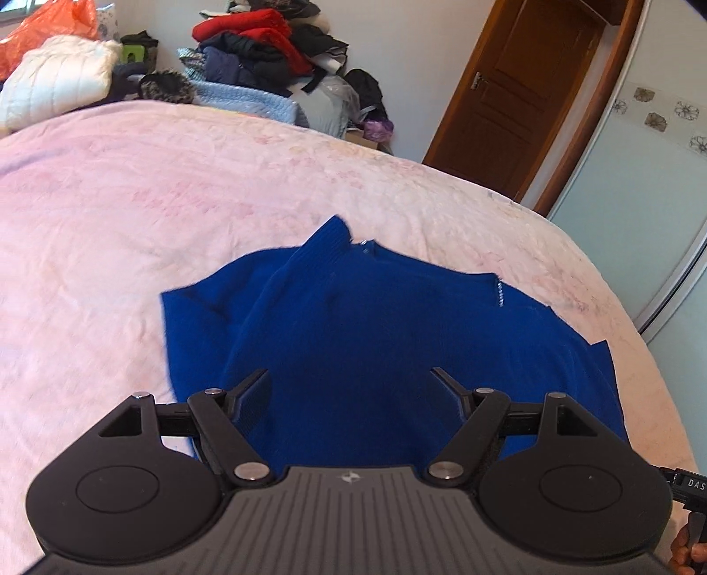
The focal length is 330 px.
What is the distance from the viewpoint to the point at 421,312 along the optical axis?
29.6cm

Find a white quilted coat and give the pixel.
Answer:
[56, 74]

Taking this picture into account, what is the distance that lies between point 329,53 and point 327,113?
1.318 feet

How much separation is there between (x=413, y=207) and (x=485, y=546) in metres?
0.498

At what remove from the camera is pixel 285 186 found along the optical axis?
41.4cm

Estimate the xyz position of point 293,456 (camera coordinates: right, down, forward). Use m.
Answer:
(-0.029, 0.090, 0.161)

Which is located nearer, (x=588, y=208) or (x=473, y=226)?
(x=473, y=226)

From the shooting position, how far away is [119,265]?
0.745ft

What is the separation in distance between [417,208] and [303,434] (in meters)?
0.412

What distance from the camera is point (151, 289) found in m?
0.224

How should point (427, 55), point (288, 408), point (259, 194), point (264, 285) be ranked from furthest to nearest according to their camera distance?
1. point (427, 55)
2. point (259, 194)
3. point (264, 285)
4. point (288, 408)

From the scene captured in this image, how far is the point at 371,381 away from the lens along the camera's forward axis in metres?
0.223

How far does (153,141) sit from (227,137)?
130mm

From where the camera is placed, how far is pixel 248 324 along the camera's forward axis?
0.221 metres

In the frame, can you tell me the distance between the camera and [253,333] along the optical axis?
21.7 cm

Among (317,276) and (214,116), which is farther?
(214,116)

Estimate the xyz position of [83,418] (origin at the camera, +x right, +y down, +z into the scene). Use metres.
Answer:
(-0.160, 0.077, 0.141)

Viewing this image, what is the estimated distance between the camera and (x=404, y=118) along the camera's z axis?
2.148 m

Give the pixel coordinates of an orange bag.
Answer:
(49, 27)

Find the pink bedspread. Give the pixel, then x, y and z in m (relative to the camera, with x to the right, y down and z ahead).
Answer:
(132,199), at (-0.233, -0.100, 0.291)

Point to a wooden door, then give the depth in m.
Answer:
(512, 97), 1.909 m
